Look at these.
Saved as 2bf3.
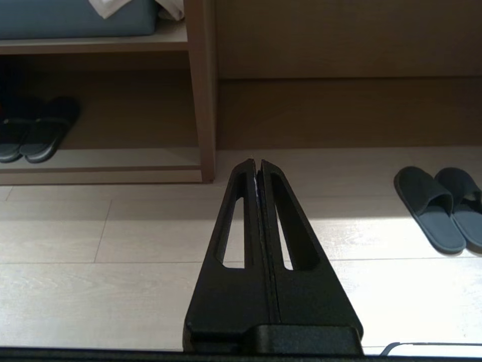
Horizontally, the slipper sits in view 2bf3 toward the right.
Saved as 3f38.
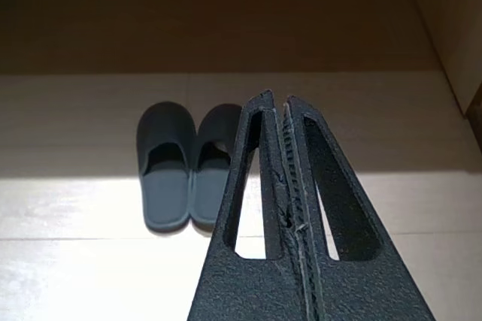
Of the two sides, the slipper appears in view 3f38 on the left.
